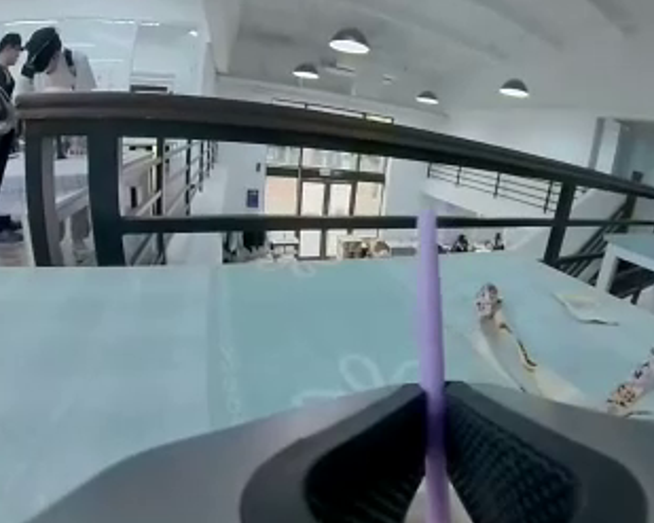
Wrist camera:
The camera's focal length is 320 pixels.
depth of point 409,94: 6.58 m
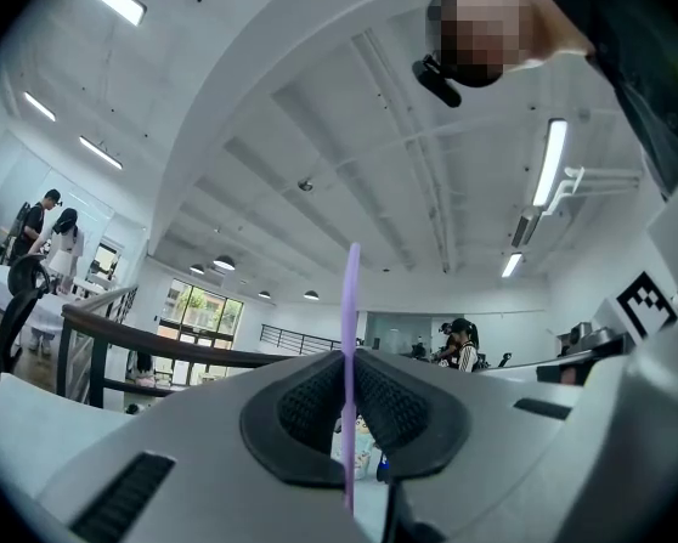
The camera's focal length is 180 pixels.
depth of point 254,293: 7.37 m
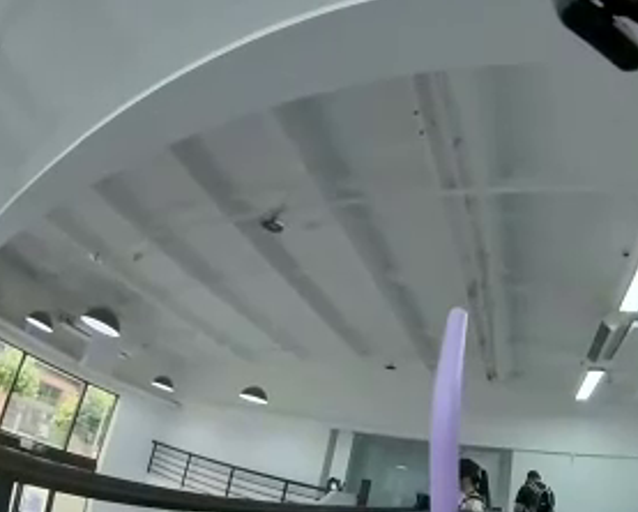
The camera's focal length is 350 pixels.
depth of point 139,287: 6.18 m
